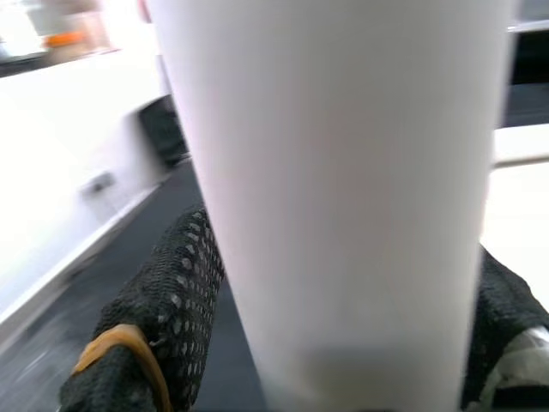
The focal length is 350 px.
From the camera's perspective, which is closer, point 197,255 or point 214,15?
point 214,15

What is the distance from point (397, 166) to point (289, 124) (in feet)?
0.052

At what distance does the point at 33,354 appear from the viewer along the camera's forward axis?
0.945 feet

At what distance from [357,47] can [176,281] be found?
4.7 cm

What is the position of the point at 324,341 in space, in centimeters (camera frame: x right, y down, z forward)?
(0.7, 2.2, 5.5)

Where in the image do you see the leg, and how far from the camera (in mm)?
(343, 196), 49 mm

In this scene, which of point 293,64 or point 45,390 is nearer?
point 293,64

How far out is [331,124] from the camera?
45mm

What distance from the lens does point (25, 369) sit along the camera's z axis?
0.277 m

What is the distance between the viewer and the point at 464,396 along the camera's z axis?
6.3cm

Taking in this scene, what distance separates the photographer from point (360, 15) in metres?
0.039

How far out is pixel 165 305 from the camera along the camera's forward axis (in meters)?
0.058

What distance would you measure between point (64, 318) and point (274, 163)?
352mm

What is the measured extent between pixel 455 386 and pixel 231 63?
0.214 feet

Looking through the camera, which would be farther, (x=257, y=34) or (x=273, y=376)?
(x=273, y=376)

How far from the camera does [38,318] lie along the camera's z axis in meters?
0.322

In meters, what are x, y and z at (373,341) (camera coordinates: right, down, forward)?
(0.015, 0.022, 0.054)

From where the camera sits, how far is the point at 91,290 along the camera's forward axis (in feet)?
1.134
